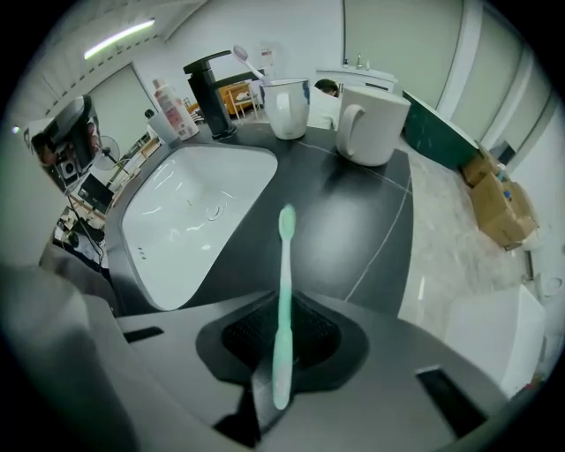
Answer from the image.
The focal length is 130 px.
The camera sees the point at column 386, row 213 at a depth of 14.6 cm.
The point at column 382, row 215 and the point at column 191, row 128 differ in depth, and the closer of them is the point at column 382, row 215.
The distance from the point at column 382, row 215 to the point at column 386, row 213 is 0.8 cm.
